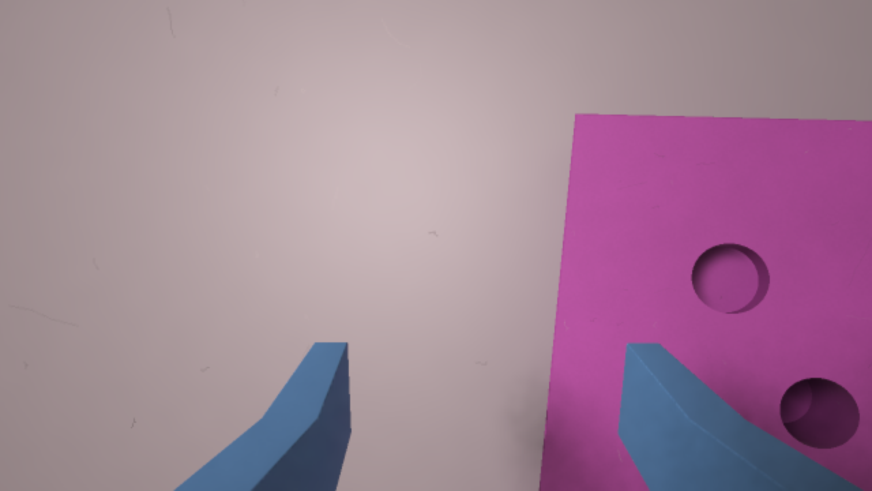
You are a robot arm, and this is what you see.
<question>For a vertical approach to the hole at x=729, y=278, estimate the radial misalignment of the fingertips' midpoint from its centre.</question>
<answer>Roughly 6.4 centimeters</answer>
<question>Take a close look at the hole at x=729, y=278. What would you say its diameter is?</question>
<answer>Roughly 2.0 centimeters</answer>
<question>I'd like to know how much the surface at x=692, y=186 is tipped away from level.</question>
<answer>Roughly 0 deg</answer>
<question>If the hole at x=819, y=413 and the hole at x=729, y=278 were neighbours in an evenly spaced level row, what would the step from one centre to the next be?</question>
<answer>Roughly 4.1 centimeters</answer>
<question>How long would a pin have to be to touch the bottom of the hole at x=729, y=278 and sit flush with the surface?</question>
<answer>Roughly 1.0 centimeters</answer>
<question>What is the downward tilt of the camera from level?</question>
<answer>Roughly 74 deg</answer>
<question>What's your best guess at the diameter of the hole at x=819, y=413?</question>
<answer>Roughly 1.8 centimeters</answer>
